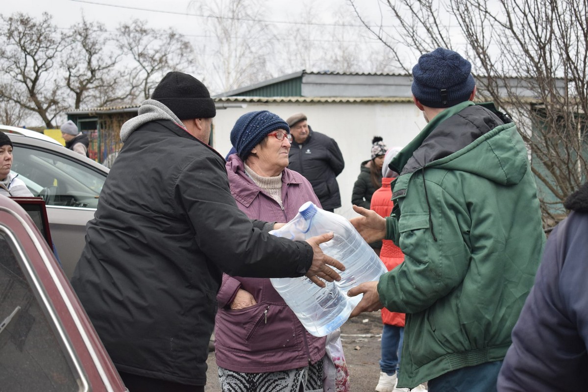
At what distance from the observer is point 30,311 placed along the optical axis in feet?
5.81

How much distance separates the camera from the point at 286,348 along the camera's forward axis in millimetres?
3205

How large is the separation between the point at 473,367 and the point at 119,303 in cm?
134

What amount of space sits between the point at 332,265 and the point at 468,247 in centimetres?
66

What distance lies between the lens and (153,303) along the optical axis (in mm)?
2287

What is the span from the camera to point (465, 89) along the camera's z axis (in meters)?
2.56

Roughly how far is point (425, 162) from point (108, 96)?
33.6m

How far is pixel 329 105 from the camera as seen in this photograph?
14.6 meters

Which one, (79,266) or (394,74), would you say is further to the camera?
(394,74)

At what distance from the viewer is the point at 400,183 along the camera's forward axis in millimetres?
2467

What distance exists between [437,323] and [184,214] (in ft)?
3.44

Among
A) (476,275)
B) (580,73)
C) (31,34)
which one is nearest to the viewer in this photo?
(476,275)

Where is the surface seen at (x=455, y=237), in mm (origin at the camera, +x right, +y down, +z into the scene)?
(592, 152, 2293)

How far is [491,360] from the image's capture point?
92.4 inches

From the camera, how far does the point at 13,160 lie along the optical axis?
5.57m

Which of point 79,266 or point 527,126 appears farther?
point 527,126

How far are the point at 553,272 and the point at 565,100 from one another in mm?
4439

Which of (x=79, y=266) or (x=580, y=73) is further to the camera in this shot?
(x=580, y=73)

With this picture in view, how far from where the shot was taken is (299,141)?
8.34m

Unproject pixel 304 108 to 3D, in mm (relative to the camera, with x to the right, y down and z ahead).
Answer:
(232, -2022, 14461)

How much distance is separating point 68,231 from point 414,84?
12.5ft

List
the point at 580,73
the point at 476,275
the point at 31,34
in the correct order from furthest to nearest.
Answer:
1. the point at 31,34
2. the point at 580,73
3. the point at 476,275

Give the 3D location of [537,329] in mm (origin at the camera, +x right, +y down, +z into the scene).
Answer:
(568, 311, 1457)
